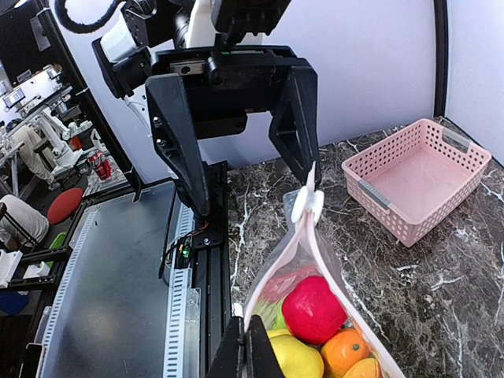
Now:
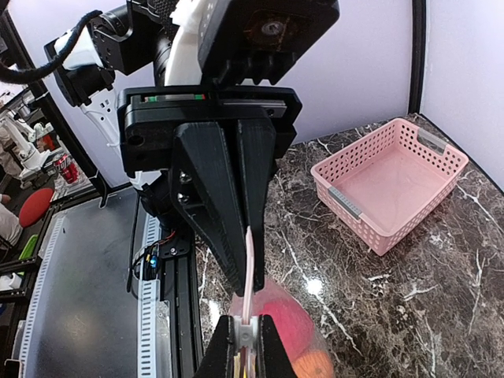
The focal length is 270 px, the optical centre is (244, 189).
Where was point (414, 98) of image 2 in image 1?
[439, 104]
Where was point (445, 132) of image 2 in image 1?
[469, 134]
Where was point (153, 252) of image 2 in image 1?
[186, 243]
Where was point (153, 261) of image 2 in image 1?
[185, 251]
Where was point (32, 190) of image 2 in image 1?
[61, 191]
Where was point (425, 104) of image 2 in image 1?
[450, 108]
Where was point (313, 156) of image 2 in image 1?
[342, 155]
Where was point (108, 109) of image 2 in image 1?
hidden
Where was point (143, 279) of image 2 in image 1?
[175, 267]
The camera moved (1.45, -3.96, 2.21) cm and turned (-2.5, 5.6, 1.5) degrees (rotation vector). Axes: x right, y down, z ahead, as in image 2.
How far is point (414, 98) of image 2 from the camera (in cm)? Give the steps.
Same point in image 1: (439, 104)
Lens distortion: too large to triangulate
Estimated depth ≈ 69.7 cm
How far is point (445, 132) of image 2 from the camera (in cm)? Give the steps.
Same point in image 1: (469, 134)
Lens distortion: too large to triangulate
Estimated depth ≈ 62.2 cm
